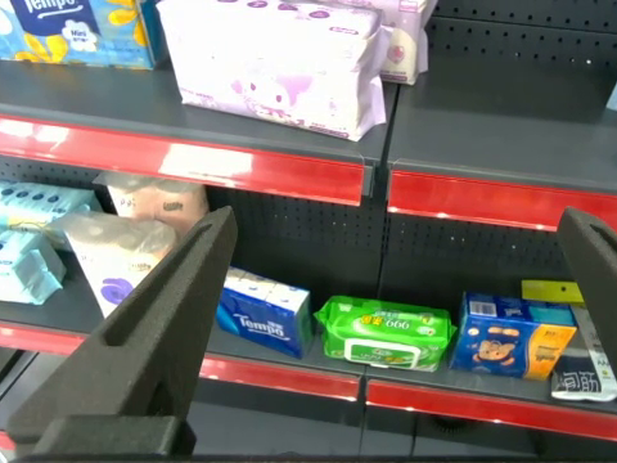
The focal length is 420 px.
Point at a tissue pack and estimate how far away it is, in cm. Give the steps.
Pixel: (10, 265)
Endpoints: (6, 300), (13, 231)
Size in pixels = sqrt((13 - 6)**2 + (300 - 231)**2) = 69 px
Physical size ~ 11.6 cm
Depth = focal length * physical size / size in pixels = 420 * 11.6 / 69 = 70.6 cm
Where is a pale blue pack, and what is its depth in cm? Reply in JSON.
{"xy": [99, 32], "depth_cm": 46.7}
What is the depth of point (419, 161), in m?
0.383
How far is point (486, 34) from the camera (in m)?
0.563
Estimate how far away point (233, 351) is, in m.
0.654
